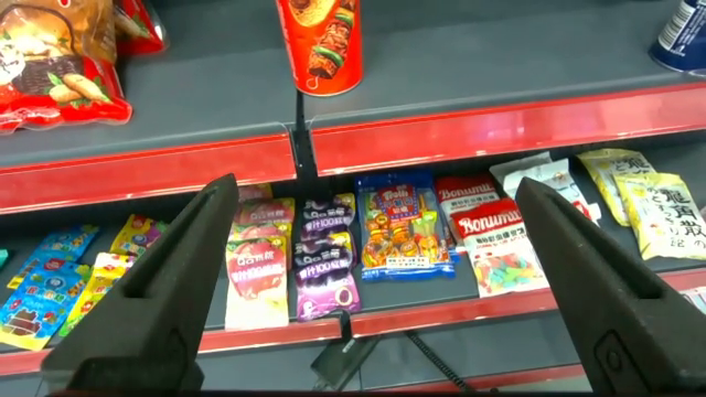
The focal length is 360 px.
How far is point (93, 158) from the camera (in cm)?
30.9
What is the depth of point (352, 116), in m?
0.296
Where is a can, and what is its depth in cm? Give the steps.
Pixel: (320, 21)
Opposite edges: (286, 48), (360, 45)
Span in pixels = √((360 − 286)² + (48 − 45)²) = 74 px
True span ≈ 6.2 cm
Depth = focal length × true span / span in pixels = 360 × 6.2 / 74 = 30.2 cm
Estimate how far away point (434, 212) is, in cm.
70.0
